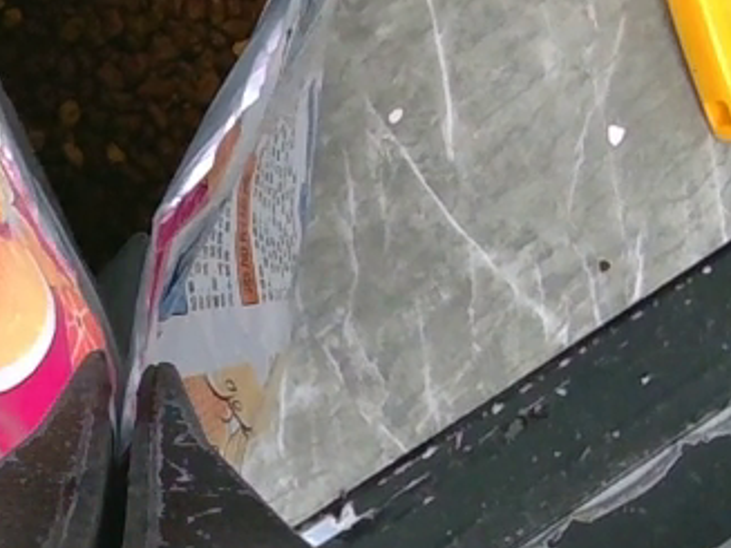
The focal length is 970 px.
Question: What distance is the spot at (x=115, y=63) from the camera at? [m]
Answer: Approximately 0.404 m

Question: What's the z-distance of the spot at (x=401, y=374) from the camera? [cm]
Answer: Approximately 45.2 cm

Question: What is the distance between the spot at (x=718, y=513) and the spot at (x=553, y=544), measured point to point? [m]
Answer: Approximately 0.083 m

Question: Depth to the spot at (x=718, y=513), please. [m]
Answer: Approximately 0.494 m

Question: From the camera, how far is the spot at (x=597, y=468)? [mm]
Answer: Approximately 479 mm

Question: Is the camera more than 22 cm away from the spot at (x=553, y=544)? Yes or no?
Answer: Yes

